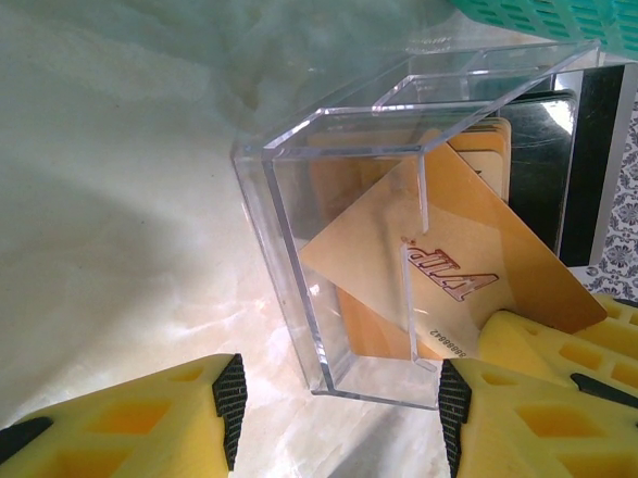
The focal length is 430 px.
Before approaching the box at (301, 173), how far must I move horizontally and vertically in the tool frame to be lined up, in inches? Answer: left 0.5, then up 1.2
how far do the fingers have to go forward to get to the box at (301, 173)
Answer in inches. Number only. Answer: 1.7
